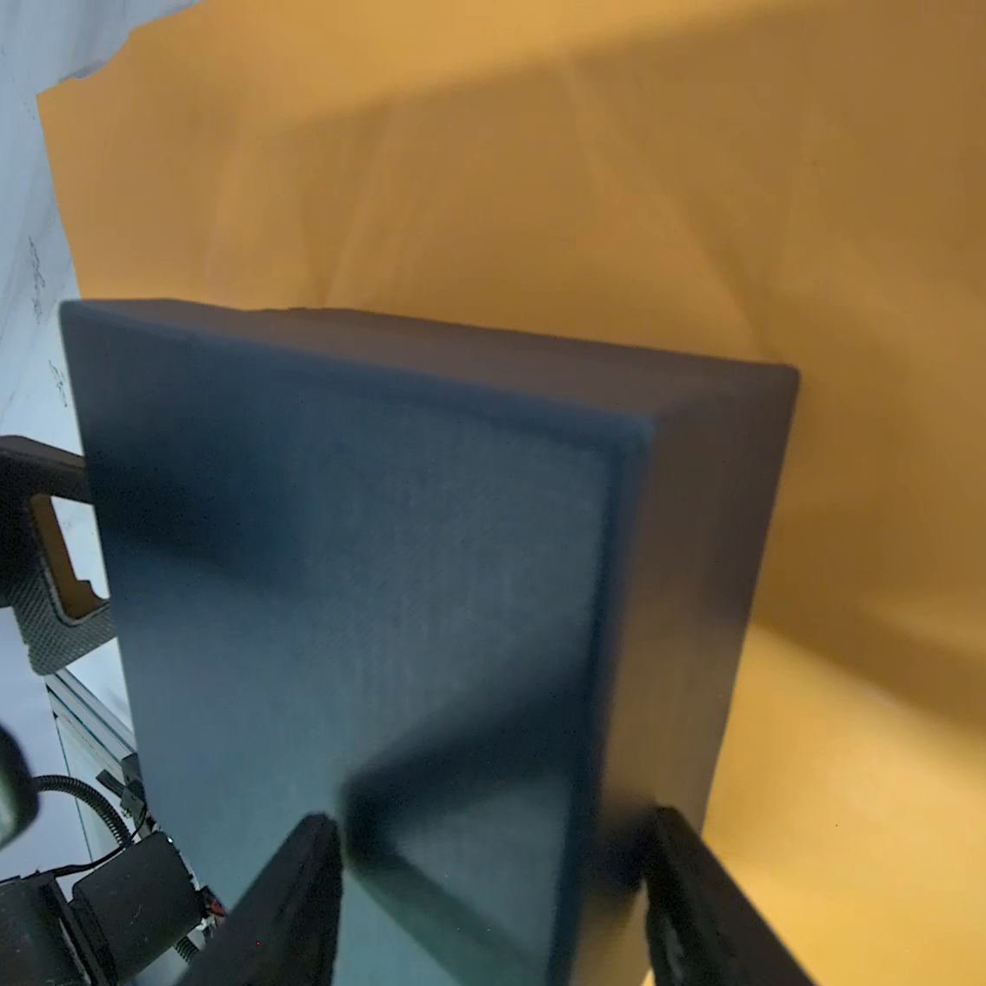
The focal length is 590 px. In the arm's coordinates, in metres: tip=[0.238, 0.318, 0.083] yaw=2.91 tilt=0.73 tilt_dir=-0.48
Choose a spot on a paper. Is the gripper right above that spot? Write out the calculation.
Paper: pixel (924, 270)
Where the gripper would land: (477, 840)
Offset right in the picture ≈ 0.038 m
Offset up in the picture ≈ 0.082 m
Picture right, in the arm's axes = (cos(yaw), sin(yaw)) = (cos(2.91), sin(2.91)) = (-0.973, 0.230)
Picture up, in the arm's axes = (-sin(yaw), cos(yaw)) = (-0.230, -0.973)
Move = offset right * picture right + offset up * picture up = 0.038 * (-0.973, 0.230) + 0.082 * (-0.230, -0.973) = (-0.056, -0.071) m
Target = tip + move = (0.238, 0.318) + (-0.056, -0.071) = (0.182, 0.247) m
Length of the move = sqrt((-0.056)^2 + (-0.071)^2) = 0.090 m
Lined up (within 0.02 m)? 0.090 >= 0.02, so no
